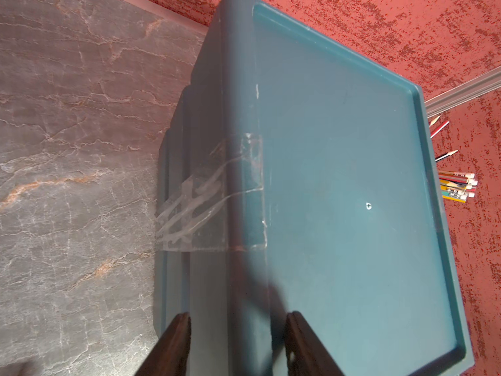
the chest seen at 334,206 alignment move from the gripper axis	54 mm right, then 27 mm up
the chest seen at 334,206 forward distance from tips along the tool axis	46 mm
